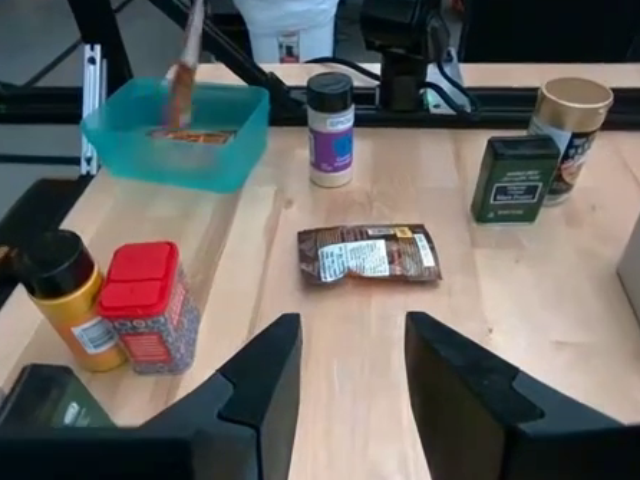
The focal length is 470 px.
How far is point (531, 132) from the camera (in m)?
0.441
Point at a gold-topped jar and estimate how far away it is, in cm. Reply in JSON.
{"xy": [574, 98], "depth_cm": 42.0}
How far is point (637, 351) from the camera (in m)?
0.349
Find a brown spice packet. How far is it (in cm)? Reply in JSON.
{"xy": [365, 250], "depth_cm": 41.7}
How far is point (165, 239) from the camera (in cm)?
46.4
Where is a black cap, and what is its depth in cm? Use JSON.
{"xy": [329, 85], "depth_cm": 43.8}
